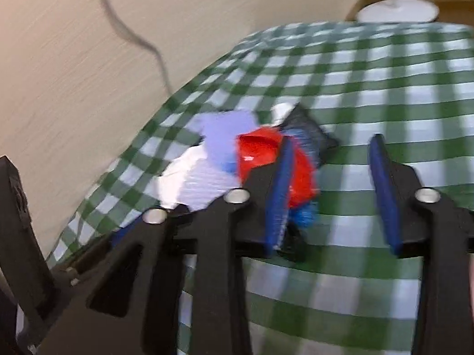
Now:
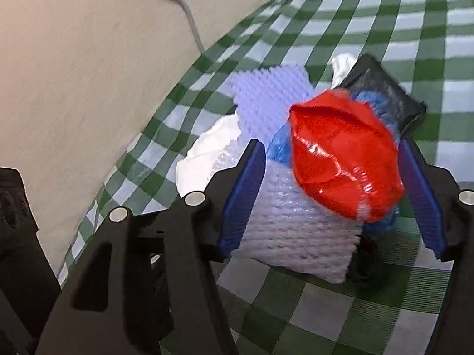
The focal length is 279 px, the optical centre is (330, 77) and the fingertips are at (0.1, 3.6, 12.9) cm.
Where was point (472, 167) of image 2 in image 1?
[369, 181]
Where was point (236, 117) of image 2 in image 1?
[201, 147]
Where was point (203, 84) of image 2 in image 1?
[173, 121]
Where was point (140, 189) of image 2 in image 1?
[122, 202]
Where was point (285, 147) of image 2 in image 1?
[236, 165]
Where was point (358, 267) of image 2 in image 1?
[287, 247]
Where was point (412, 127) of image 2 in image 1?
[330, 154]
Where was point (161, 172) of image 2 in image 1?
[139, 188]
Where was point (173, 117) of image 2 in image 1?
[147, 146]
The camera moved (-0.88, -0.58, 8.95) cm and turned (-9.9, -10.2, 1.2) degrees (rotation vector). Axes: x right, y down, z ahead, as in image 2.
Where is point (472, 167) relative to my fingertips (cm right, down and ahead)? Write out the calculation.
Match in image 1: (369, 181)
Lens distortion: too large to triangulate
Estimated depth ≈ 15.6 cm
Right of the camera ≈ 9.1 cm
Down from the camera ≈ 5.8 cm
Offset = (right, down, depth) - fingertips = (9.1, 5.8, 15.6) - (0.1, 3.6, 12.9) = (9.0, 2.2, 2.7) cm
Would the fingertips close on that exact spot? no
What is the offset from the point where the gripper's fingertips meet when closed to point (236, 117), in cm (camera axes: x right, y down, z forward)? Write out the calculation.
Match in image 1: (201, 147)
Lens distortion: too large to triangulate
Estimated depth ≈ 25.8 cm
Right of the camera ≈ -9.1 cm
Down from the camera ≈ 3.9 cm
Offset = (right, down, depth) - fingertips = (-9.1, 3.9, 25.8) - (0.1, 3.6, 12.9) = (-9.2, 0.3, 12.9) cm
Would the fingertips close on that exact spot? no
